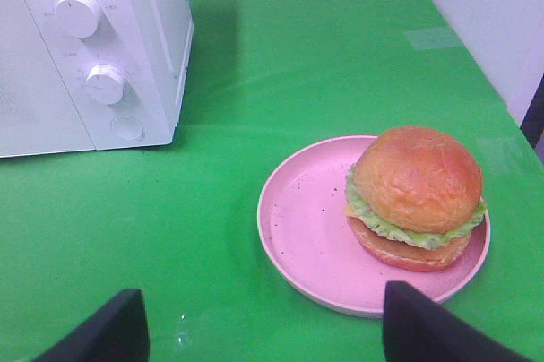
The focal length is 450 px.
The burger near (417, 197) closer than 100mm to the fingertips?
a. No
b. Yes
a.
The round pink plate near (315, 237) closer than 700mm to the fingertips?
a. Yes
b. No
a.
